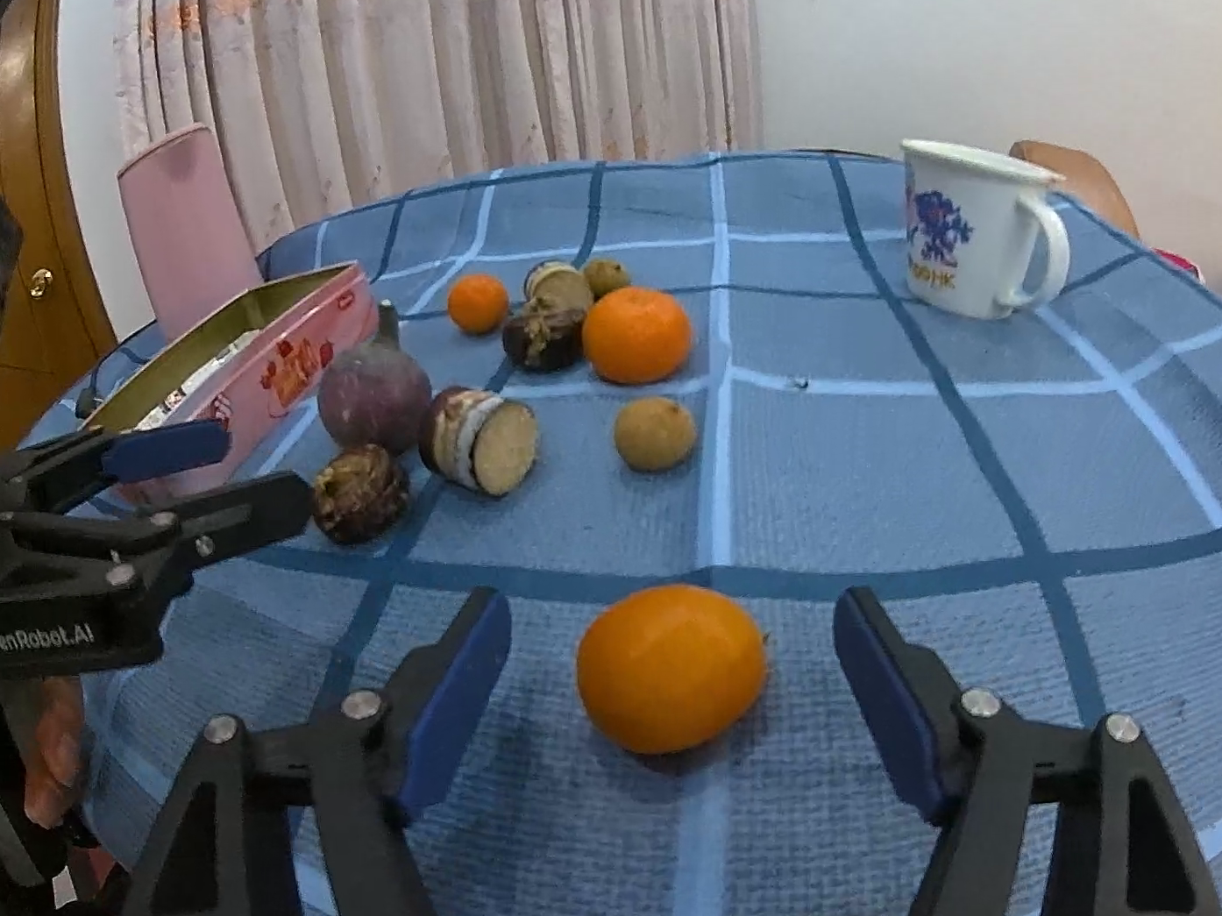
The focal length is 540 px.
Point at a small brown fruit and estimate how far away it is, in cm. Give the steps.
Pixel: (653, 432)
Edge pixels: (614, 434), (696, 434)
Size in the image = 696 − 614 = 82 px
True size ≈ 2.8 cm
Depth = focal length × true size ÷ size in the image = 540 × 2.8 ÷ 82 = 18.4 cm
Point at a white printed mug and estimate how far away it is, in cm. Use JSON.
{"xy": [975, 207], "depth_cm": 23.4}
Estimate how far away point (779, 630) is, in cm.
13.2
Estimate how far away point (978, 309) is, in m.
0.27
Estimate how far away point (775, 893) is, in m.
0.08
